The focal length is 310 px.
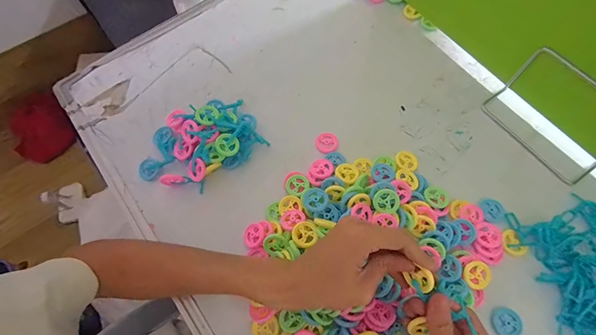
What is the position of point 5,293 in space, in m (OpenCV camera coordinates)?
(-0.237, 0.102, 0.247)

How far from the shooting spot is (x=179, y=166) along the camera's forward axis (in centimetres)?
40.4

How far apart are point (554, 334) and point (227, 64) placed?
531 millimetres

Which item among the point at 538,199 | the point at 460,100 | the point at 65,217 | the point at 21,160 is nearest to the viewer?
the point at 538,199

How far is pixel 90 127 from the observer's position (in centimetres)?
44.2

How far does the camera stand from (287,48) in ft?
1.590

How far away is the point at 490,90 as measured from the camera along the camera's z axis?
0.437 metres

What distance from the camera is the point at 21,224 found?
0.982 meters

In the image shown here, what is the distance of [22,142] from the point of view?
1106 millimetres

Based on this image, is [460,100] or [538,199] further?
[460,100]

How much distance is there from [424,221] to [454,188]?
6.8 centimetres

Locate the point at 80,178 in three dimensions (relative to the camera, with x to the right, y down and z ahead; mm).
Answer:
(-711, 35, 997)

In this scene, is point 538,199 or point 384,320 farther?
point 538,199

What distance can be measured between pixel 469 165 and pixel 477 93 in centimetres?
11.6

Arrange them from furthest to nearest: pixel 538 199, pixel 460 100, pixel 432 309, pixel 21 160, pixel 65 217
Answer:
1. pixel 21 160
2. pixel 65 217
3. pixel 460 100
4. pixel 538 199
5. pixel 432 309

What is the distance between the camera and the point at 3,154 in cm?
108.0

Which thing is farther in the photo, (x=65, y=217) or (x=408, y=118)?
(x=65, y=217)

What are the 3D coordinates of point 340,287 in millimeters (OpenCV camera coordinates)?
(35, 98, 250)

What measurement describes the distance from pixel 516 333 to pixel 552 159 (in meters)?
0.224

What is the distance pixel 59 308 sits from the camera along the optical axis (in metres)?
0.264

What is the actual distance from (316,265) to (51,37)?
1.182 m

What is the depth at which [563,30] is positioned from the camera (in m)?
0.705

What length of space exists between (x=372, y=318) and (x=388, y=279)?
4.4cm
